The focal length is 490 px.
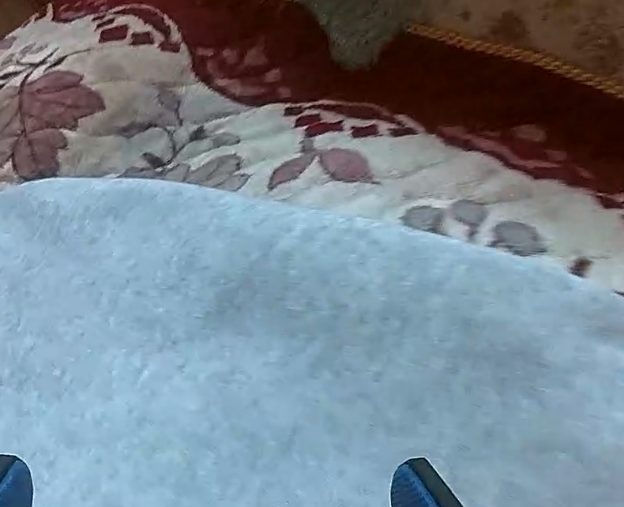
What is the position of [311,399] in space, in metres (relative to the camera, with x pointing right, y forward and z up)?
(0.001, 0.166, -0.051)

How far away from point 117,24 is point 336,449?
480 millimetres

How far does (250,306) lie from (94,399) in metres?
0.080

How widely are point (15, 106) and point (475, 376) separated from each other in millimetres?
453

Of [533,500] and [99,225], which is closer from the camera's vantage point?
[533,500]

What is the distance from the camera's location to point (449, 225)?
0.817ft

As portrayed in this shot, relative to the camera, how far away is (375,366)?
0.536 feet

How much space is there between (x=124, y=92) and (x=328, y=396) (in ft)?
1.223

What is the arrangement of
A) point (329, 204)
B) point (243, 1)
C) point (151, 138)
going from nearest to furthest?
point (329, 204), point (151, 138), point (243, 1)

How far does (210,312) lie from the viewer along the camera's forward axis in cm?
19.5

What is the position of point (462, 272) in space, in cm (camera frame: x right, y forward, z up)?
(5.5, 17.0, -0.5)

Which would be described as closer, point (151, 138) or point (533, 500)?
point (533, 500)

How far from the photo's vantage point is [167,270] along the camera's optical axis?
0.696 feet

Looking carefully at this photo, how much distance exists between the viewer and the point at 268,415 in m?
0.166

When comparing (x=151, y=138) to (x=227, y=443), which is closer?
(x=227, y=443)

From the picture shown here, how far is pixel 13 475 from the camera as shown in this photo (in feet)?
0.272

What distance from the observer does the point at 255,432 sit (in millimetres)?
164

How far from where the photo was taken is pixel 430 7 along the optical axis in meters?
0.361

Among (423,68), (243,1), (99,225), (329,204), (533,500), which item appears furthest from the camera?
(243,1)

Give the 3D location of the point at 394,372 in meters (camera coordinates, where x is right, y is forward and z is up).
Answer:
(0.029, 0.160, -0.039)

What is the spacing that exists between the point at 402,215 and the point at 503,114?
149 mm

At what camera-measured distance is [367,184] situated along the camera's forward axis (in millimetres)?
296

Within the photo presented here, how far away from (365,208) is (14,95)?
0.367 m
